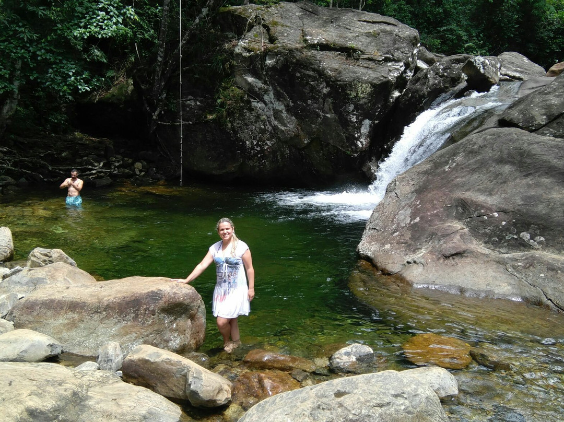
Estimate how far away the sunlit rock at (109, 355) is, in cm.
417.2
